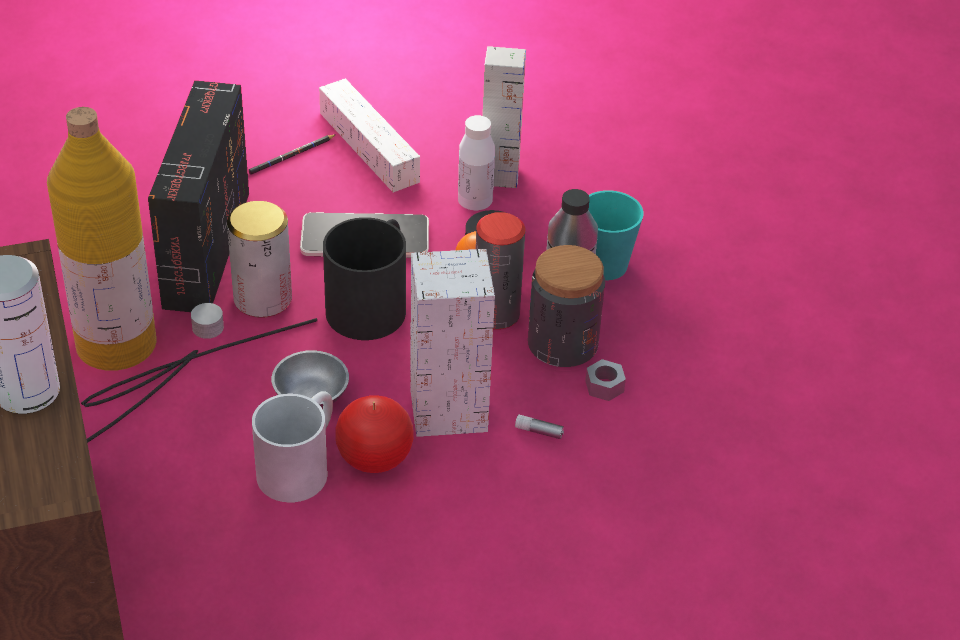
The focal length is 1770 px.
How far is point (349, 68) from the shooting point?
2339 mm

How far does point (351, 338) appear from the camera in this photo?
1969 millimetres

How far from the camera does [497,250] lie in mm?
1901

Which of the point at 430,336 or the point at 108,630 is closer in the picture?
the point at 108,630

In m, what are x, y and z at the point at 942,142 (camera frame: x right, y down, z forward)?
(0.591, -0.227, 2.263)

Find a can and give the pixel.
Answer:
[504,263]

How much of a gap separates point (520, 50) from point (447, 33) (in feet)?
1.17

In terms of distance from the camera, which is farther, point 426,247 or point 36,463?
point 426,247

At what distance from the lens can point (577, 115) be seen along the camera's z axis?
2280mm

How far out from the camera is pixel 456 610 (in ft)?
5.59

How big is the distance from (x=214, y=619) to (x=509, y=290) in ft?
1.64

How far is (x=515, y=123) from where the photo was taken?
2101 mm

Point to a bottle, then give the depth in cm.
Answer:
(101,247), 180.1 cm

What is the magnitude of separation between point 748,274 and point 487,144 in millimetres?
341

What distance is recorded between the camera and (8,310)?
4.478 feet

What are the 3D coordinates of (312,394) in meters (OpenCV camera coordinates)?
(-0.180, 0.080, 1.900)

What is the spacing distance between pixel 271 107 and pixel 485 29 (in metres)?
0.33

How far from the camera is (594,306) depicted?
1892 millimetres

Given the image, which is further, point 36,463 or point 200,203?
point 200,203
